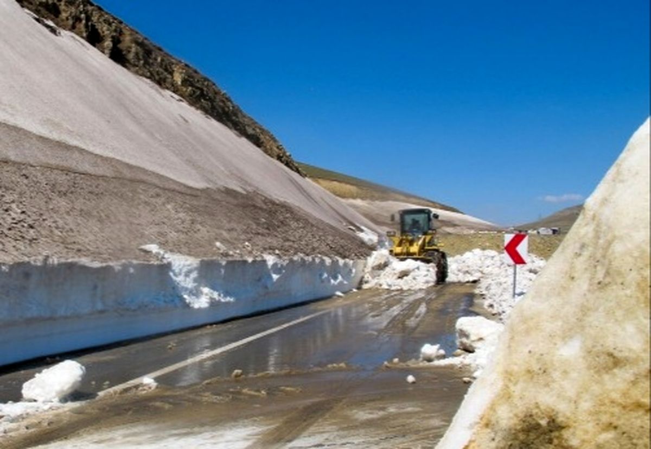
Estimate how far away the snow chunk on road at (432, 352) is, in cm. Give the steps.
Edges: (419, 352), (445, 352)
Physical span ≈ 39.7 cm
Span in the image = 445 - 419 = 26 px
Focal length ≈ 720 px
Depth = focal length * physical span / span in the image = 720 * 39.7 / 26 = 1099.4 cm
